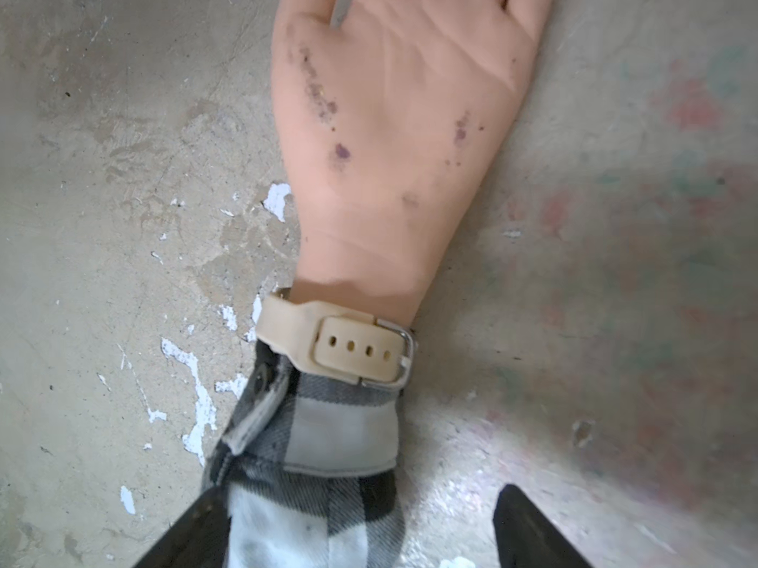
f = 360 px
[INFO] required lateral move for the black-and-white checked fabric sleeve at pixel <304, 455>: left
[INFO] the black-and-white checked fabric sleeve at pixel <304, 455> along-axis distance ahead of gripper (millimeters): 15
